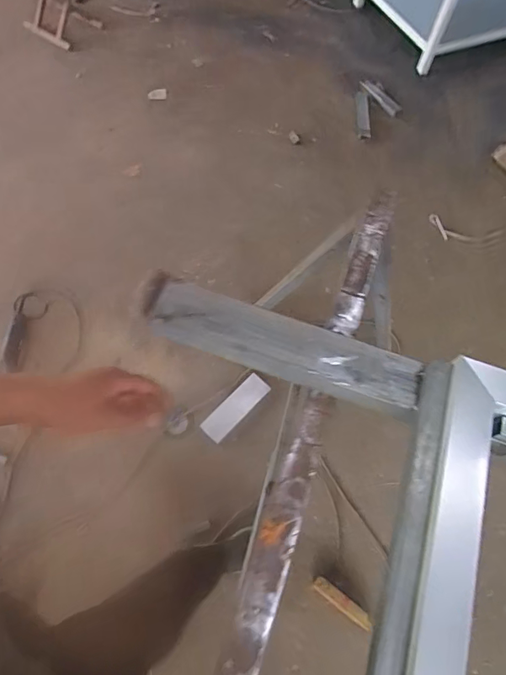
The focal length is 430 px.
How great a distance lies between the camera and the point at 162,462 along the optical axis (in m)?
1.362

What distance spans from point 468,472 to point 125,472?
106.3cm

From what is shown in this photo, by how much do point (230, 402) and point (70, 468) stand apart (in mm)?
543

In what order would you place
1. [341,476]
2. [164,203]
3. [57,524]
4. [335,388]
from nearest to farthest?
[335,388] < [57,524] < [341,476] < [164,203]

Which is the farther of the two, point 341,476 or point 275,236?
point 275,236

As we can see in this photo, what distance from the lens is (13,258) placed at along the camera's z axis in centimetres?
178.1

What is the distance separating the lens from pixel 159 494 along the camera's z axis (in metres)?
1.316

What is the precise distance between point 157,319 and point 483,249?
5.988 feet

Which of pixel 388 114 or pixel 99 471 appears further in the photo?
pixel 388 114

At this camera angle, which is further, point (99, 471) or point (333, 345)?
point (99, 471)

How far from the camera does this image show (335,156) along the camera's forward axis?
7.006 feet

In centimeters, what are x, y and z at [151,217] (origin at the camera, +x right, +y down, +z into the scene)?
(-45.1, -53.5, 189.2)

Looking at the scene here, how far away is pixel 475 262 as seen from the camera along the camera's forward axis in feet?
6.487

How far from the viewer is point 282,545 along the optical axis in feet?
1.892

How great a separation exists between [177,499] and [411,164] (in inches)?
70.89

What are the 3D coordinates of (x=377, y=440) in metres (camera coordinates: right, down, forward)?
(0.401, 0.334, 1.386)

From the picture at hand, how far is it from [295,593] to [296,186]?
165.8 cm

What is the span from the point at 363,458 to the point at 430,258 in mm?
1103

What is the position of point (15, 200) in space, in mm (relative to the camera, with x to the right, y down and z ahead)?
(-1072, -620, 1925)

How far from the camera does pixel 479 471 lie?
0.566 meters

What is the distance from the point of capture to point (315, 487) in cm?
133.4

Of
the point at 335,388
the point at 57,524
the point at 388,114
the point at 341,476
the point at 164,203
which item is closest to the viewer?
the point at 335,388

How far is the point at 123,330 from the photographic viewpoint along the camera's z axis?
5.180 ft
